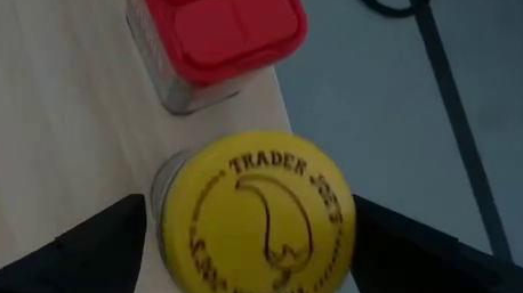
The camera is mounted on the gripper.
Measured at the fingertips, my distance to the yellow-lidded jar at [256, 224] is 2 centimetres.
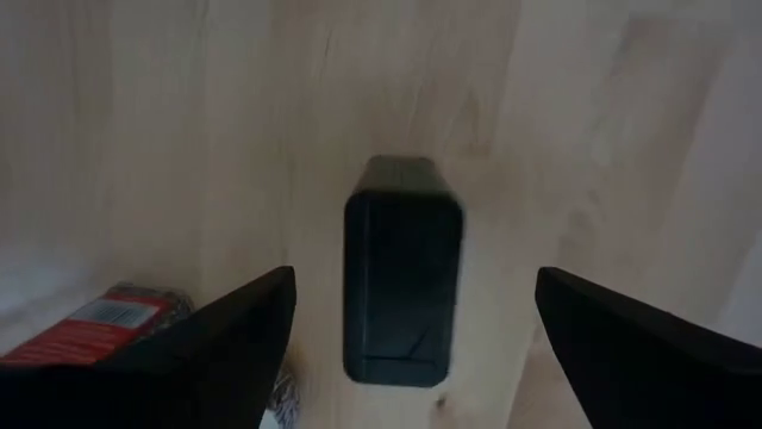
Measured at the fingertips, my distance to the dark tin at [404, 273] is 1 centimetre.
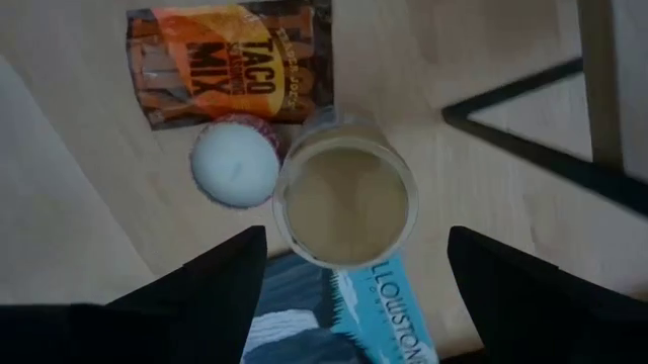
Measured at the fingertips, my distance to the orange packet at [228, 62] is 15 centimetres.
